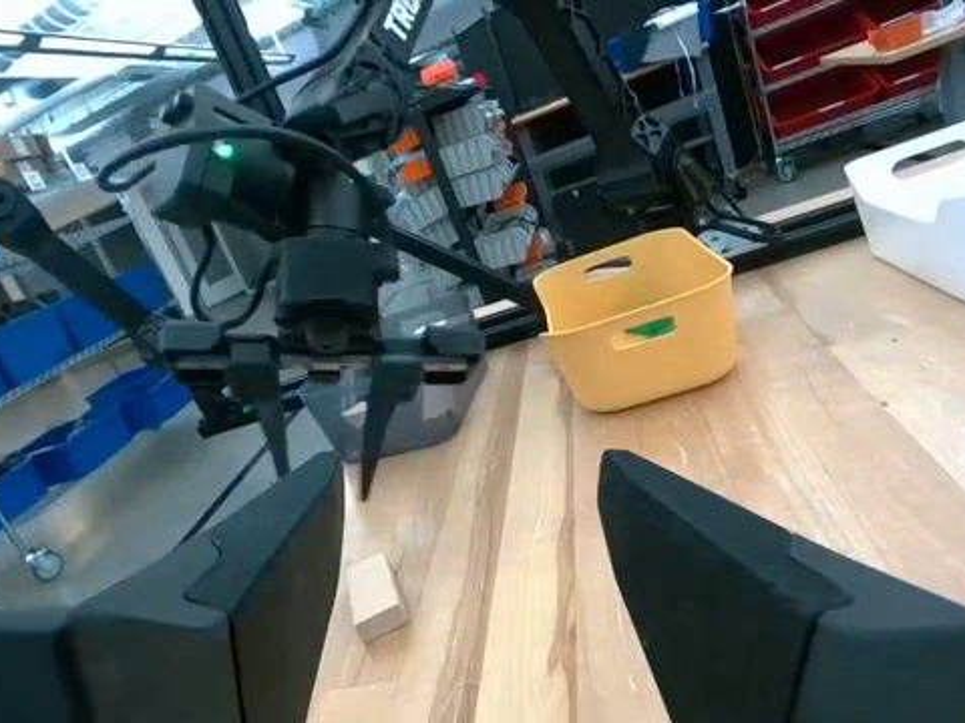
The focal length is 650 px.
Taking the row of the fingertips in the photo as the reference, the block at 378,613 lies below it.
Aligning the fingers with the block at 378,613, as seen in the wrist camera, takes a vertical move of 20.6 centimetres down.
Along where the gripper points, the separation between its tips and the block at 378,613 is 20.1 centimetres.
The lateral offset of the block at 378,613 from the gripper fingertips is 2.5 centimetres left.
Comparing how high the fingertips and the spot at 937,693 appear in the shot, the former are higher.
